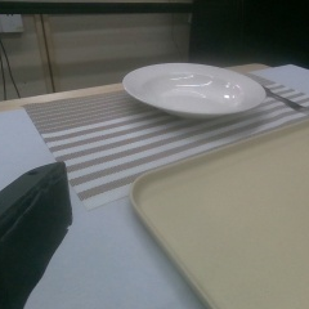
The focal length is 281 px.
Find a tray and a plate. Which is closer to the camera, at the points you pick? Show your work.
Tray: pixel (260, 193), depth: about 26.8 cm
Plate: pixel (192, 86), depth: about 48.3 cm
Compare the depths: 26.8 < 48.3
Closer to the camera: tray
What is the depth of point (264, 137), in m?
0.345
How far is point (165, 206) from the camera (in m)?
0.245
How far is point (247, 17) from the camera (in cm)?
131.8
